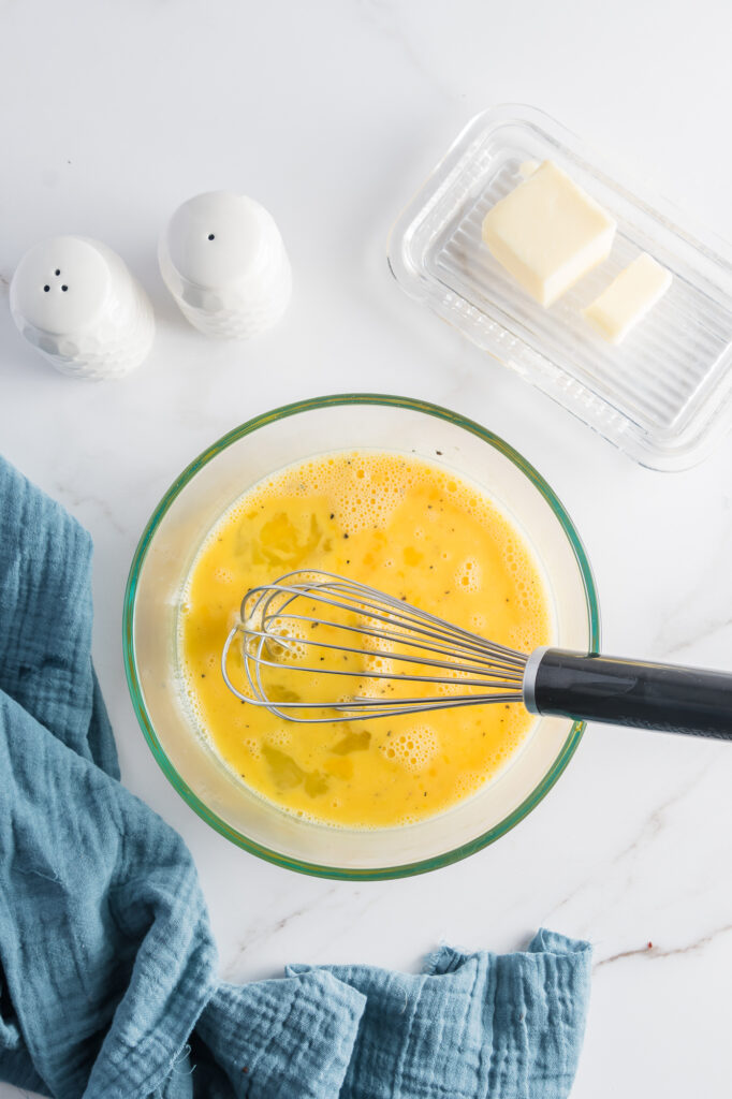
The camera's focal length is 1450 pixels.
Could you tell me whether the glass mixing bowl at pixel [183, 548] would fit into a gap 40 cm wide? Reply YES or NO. YES.
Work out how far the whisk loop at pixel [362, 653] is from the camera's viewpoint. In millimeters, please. 602 mm.
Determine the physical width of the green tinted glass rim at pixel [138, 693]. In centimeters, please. 21.6 cm.
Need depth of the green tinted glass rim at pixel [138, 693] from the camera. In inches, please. 25.7 in.
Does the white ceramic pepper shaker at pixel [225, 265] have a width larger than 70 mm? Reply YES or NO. NO.
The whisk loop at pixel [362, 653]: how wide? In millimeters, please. 60 mm.
